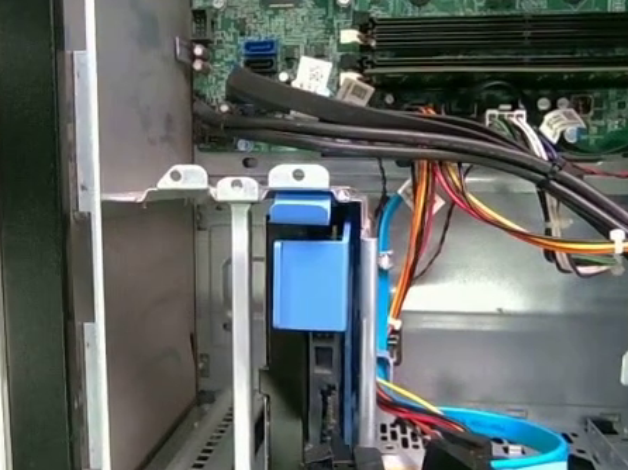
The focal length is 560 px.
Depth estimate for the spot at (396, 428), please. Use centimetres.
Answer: Estimated at 29.3 centimetres.
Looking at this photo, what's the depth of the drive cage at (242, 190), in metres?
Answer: Approximately 0.159 metres.
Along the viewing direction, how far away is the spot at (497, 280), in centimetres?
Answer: Maybe 30.8 centimetres.
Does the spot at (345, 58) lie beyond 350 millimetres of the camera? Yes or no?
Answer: No.
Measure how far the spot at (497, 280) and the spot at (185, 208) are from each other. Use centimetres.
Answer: It comes to 17.6 centimetres.
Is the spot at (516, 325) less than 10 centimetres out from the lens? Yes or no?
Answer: No.
